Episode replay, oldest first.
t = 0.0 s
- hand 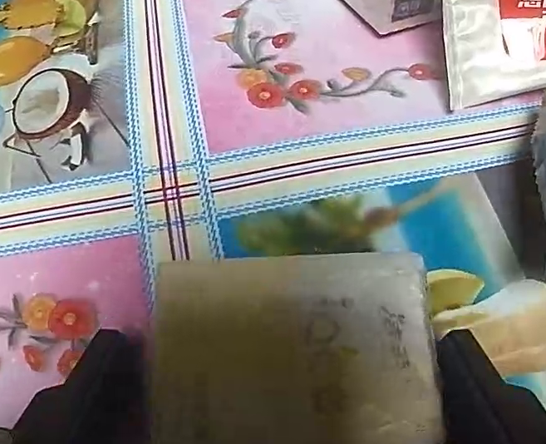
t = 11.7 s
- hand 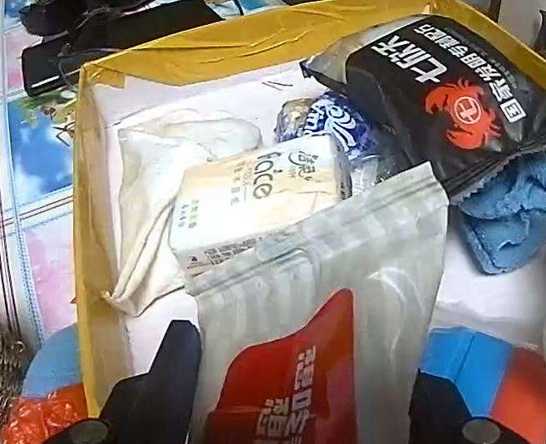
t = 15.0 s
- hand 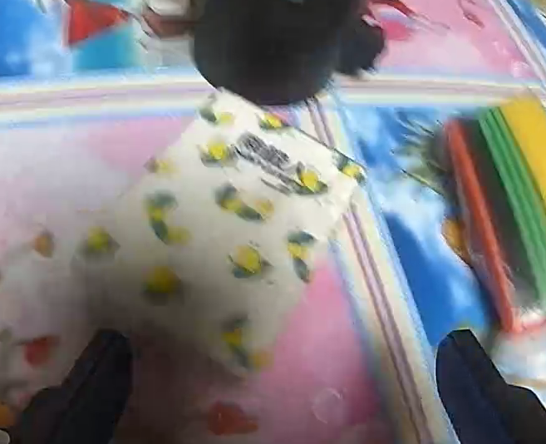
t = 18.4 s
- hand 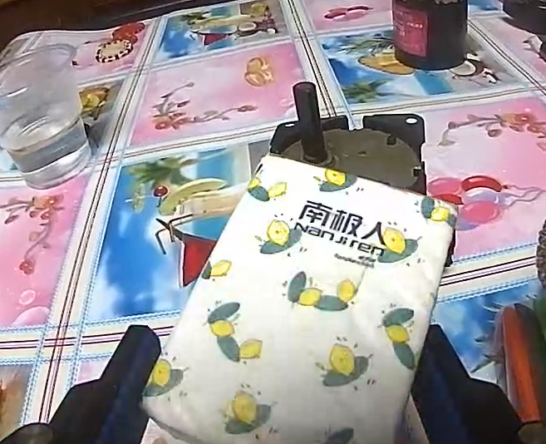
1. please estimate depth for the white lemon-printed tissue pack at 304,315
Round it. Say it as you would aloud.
Eleven centimetres.
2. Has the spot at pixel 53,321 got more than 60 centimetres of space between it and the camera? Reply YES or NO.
NO.
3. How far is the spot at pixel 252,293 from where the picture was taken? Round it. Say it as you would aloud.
Eleven centimetres.
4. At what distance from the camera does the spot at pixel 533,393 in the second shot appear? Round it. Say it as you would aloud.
Fourteen centimetres.
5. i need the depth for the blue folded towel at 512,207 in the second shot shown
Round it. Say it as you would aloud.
Eighteen centimetres.
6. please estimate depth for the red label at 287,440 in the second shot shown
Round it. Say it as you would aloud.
Nine centimetres.
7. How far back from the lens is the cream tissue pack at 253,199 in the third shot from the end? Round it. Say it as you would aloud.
Eighteen centimetres.
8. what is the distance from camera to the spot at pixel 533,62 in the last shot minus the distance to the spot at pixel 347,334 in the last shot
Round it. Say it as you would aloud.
Twenty-four centimetres.
